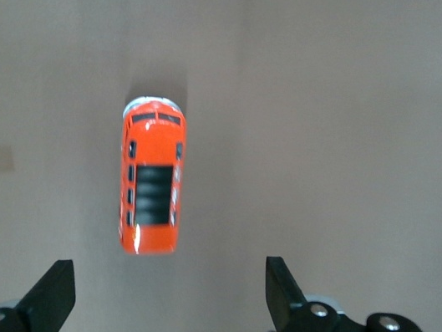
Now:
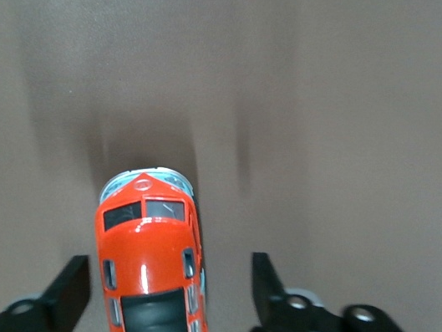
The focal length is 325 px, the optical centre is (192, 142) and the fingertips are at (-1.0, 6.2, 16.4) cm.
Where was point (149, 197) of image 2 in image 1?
[160, 112]
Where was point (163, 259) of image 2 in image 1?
[165, 146]
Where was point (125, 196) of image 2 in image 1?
[145, 109]
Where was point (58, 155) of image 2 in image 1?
[97, 79]
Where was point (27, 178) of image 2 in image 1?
[74, 90]
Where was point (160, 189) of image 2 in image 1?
[166, 108]
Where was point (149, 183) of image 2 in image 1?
[160, 104]
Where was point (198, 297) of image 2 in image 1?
[180, 174]
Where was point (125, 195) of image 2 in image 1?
[145, 108]
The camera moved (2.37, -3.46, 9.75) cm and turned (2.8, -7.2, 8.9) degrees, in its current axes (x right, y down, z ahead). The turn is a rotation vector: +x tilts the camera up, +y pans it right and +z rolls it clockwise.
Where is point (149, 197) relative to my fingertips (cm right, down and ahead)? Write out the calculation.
In image 1: (160, 112)
Lens distortion: small
Without the rotation = (160, 112) rotated by (-2.8, 7.2, -8.9) degrees = (198, 130)
Shift in y = 130 - 197 = -67 px
Pixels from centre = 130 - 142 = -12 px
Depth = (focal length * move down - pixels from centre * move ahead) / shift = (325 * (-3.46) - (-12) * 9.75) / (-67) = (-1124.5 - (-117)) / (-67) = -1007.5 / (-67) = 15.0 cm
Right of the camera = (x - centre x) * depth / focal length = (149 - 192) * 15.0 / 325 = -2.0 cm
Down from the camera = (y - centre y) * depth / focal length = (197 - 142) * 15.0 / 325 = 2.5 cm
Offset = (right, down, depth) - fingertips = (-2.0, 2.5, 15.0) - (-1.0, 6.2, 16.4) = (-1.0, -3.7, -1.4) cm
Between the fingers? no
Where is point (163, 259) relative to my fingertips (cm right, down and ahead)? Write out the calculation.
In image 1: (165, 146)
Lens distortion: small
Without the rotation = (165, 146) rotated by (-2.8, 7.2, -8.9) degrees = (208, 163)
Shift in y = 163 - 259 = -96 px
Pixels from centre = 163 - 142 = 21 px
Depth = (focal length * move down - pixels from centre * move ahead) / shift = (325 * (-3.46) - 21 * 9.75) / (-96) = (-1124.5 - 204.75) / (-96) = -1329.25 / (-96) = 13.8 cm
Right of the camera = (x - centre x) * depth / focal length = (163 - 192) * 13.8 / 325 = -1.2 cm
Down from the camera = (y - centre y) * depth / focal length = (259 - 142) * 13.8 / 325 = 5.0 cm
Offset = (right, down, depth) - fingertips = (-1.2, 5.0, 13.8) - (-1.0, 6.2, 16.4) = (-0.2, -1.2, -2.6) cm
Between the fingers? maybe
